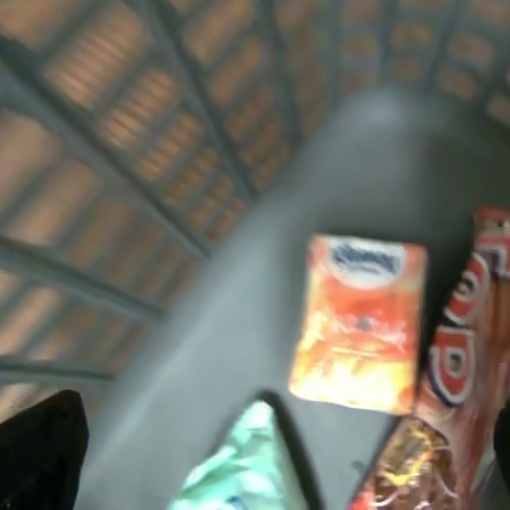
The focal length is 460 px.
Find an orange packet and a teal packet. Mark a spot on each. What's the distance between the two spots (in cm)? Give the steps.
Orange packet: pixel (359, 325), depth ≈ 20.2 cm
Teal packet: pixel (242, 461), depth ≈ 18.7 cm
Difference across the image ≈ 7.3 cm
Depth difference = 20.2 - 18.7 = 1.5 cm
Straight-line distance = √(difference across the image² + depth difference²) = √(7.3² + 1.5²) = 7.5 cm
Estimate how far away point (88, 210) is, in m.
0.136
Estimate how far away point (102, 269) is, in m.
0.158
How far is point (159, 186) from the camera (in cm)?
15.7
